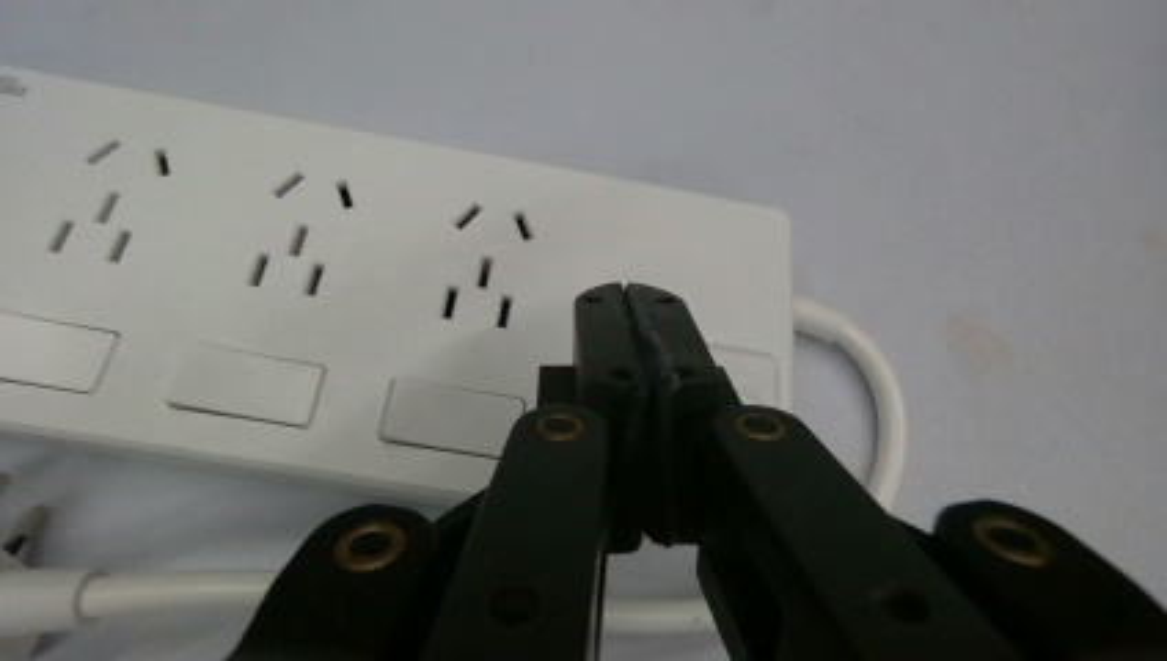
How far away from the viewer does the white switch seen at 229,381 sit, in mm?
approximately 125 mm

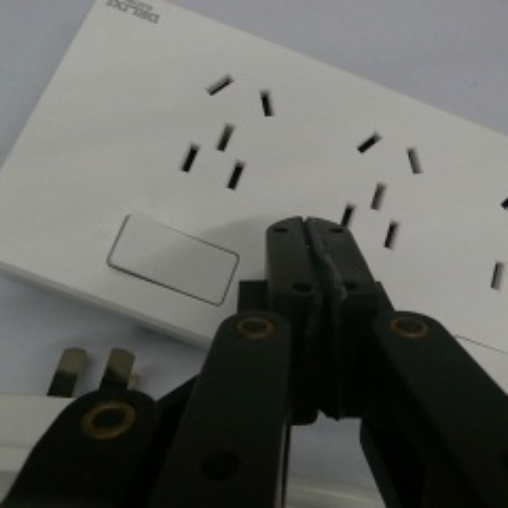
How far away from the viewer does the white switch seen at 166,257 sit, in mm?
approximately 112 mm

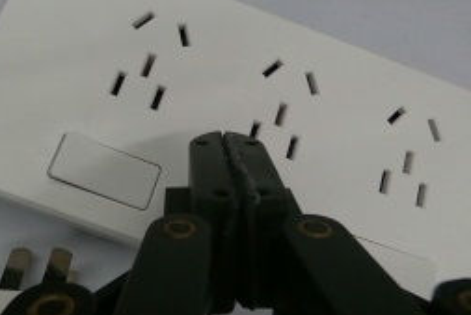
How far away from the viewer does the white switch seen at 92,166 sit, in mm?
approximately 114 mm

